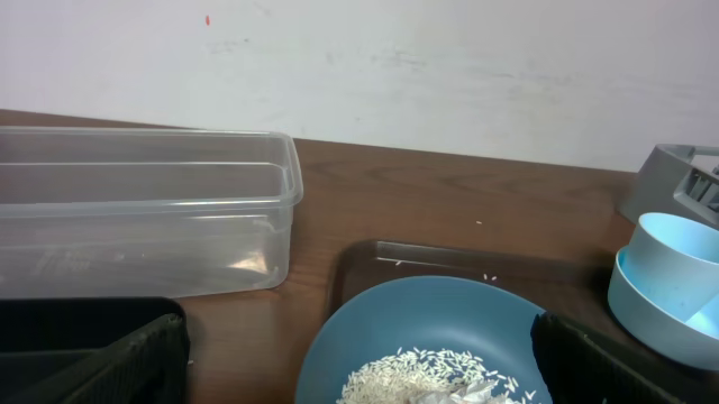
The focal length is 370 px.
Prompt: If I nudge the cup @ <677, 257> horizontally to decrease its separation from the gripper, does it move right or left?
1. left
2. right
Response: 1.

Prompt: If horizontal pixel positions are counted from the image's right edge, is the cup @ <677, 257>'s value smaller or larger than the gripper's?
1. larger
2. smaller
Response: 2.

